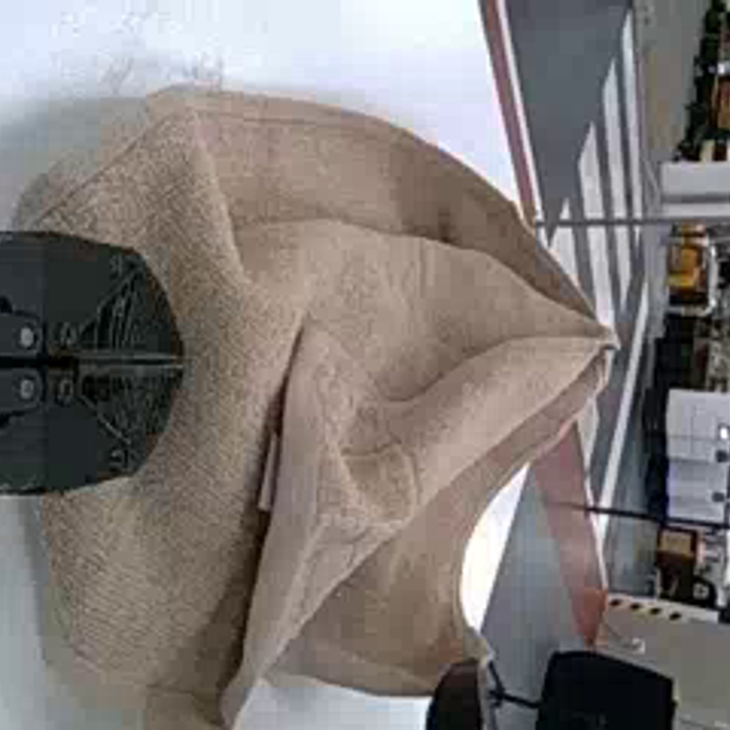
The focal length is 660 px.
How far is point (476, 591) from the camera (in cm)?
56.1
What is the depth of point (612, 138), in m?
5.17
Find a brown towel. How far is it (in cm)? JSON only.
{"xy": [326, 263], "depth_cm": 26.0}
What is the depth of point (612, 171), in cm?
530.7
